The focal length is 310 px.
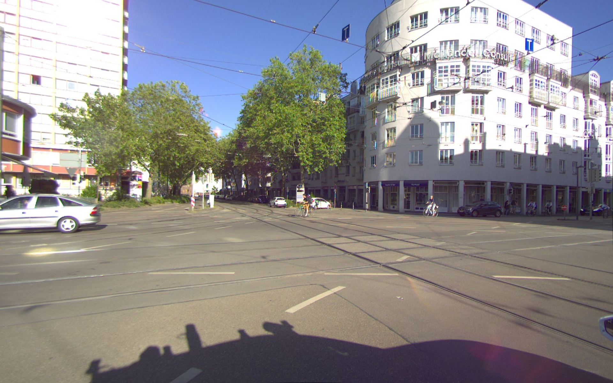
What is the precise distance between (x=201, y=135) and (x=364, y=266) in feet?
154

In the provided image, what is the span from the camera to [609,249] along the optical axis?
1027cm

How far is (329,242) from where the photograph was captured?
11706 mm

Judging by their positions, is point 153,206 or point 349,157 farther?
point 349,157

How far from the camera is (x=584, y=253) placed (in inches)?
372

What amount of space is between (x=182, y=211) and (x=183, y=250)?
72.1 ft

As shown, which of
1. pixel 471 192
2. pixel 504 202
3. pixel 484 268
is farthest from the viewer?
pixel 471 192

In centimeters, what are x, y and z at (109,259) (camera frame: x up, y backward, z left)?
(-179, -891, 565)

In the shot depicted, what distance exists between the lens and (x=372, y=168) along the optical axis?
3848 centimetres

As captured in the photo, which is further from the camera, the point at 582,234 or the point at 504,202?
the point at 504,202

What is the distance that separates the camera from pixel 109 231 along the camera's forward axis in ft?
41.0

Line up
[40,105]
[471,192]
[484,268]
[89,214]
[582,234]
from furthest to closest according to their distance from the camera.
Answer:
1. [40,105]
2. [471,192]
3. [582,234]
4. [89,214]
5. [484,268]

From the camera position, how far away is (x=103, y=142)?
27.5 m

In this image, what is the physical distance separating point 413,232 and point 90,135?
2992 centimetres

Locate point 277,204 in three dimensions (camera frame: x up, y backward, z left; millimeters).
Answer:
(-1560, -47924, 4770)

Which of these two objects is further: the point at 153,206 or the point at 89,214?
the point at 153,206

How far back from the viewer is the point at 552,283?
640 cm

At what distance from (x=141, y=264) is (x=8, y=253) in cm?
525

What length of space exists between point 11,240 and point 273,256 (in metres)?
9.46

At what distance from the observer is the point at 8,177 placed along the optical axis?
172ft

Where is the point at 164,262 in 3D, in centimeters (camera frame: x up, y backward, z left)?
(-177, -848, 389)

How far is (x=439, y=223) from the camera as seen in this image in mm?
18158

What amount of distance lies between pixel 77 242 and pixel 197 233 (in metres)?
4.33
